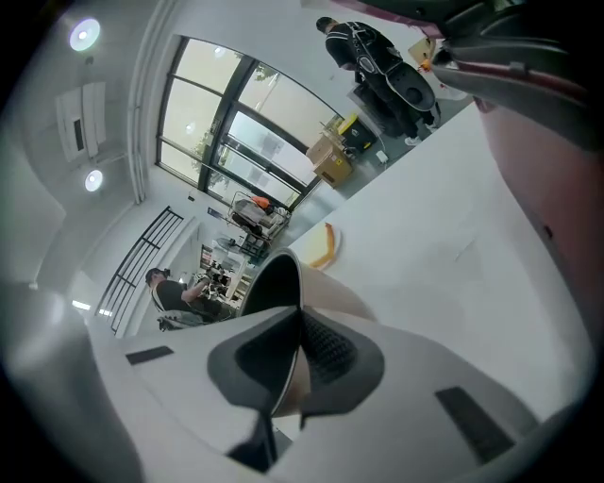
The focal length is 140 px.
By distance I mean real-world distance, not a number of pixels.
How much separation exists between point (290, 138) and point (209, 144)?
1851 millimetres

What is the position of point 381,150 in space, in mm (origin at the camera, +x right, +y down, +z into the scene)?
(1099, -1227, 1648)

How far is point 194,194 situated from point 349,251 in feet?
15.20

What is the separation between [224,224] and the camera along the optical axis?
410.9 cm

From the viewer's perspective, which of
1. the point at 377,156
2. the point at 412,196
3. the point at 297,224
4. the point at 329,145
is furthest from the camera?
the point at 297,224

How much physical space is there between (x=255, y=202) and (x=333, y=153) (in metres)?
2.15

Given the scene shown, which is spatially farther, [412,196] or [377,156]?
[377,156]

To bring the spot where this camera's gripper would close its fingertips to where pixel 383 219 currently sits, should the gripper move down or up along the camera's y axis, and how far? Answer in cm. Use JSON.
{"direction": "up", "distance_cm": 9.3}

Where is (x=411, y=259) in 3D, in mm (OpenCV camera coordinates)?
(163, 32, 184)

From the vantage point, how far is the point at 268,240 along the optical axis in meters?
4.17

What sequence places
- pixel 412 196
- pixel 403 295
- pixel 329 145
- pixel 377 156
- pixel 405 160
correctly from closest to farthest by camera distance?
1. pixel 403 295
2. pixel 412 196
3. pixel 405 160
4. pixel 377 156
5. pixel 329 145

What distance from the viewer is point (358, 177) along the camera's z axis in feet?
6.18

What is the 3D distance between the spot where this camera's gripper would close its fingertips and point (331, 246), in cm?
25.6

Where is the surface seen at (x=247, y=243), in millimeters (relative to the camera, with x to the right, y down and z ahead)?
(-1696, 158, 4258)

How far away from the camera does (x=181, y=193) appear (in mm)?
3366

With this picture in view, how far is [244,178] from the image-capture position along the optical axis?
3259 mm

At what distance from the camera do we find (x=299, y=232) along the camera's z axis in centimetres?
275.7

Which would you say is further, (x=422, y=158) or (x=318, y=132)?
(x=318, y=132)

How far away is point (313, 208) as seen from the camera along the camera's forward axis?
2720 mm

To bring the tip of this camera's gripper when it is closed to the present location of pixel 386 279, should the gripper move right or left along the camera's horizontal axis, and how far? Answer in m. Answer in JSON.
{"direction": "right", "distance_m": 0.140}

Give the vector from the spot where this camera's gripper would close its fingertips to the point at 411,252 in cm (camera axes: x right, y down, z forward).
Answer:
(17.4, -3.2, 8.3)

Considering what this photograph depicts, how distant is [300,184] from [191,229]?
3.64 metres

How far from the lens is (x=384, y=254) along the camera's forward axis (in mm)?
230

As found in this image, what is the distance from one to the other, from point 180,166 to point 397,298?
194.75 inches

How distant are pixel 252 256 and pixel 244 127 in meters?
3.51

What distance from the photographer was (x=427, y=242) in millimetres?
172

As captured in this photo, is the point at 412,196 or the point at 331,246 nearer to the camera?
the point at 412,196
